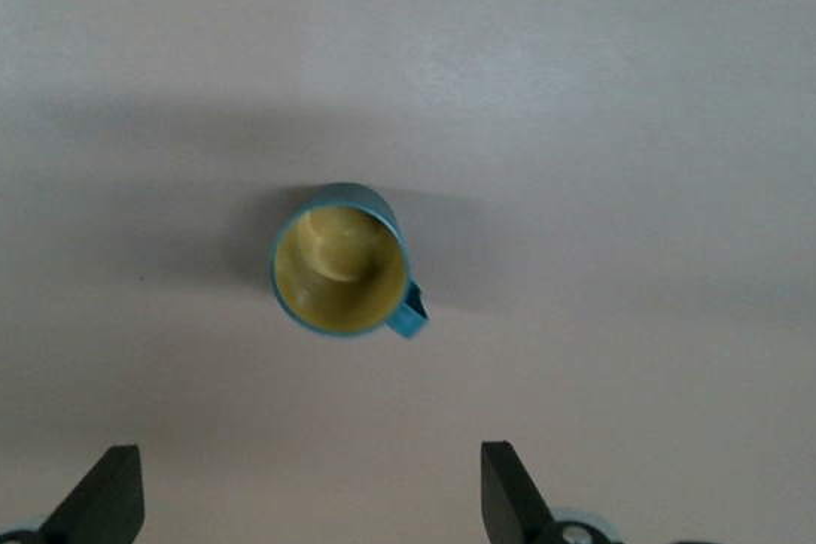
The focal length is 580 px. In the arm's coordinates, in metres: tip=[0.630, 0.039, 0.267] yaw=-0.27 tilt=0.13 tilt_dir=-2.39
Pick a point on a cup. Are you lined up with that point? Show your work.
Cup: pixel (340, 266)
Going straight down, the gripper lands at: (358, 238)
Offset right in the picture: about -0.014 m
Offset up in the picture: about -0.020 m
Picture right, in the arm's axes = (cos(yaw), sin(yaw)) = (cos(-0.27), sin(-0.27)) = (0.964, -0.267)
Picture up, in the arm's axes = (-sin(yaw), cos(yaw)) = (0.267, 0.964)
Move = offset right * picture right + offset up * picture up = -0.014 * (0.964, -0.267) + (-0.020) * (0.267, 0.964) = (-0.019, -0.016) m
Target = tip + move = (0.630, 0.039) + (-0.019, -0.016) = (0.611, 0.023) m
Distance to move = sqrt((-0.019)^2 + (-0.016)^2) = 0.025 m
Lined up (within 0.02 m)? 0.025 >= 0.02, so no
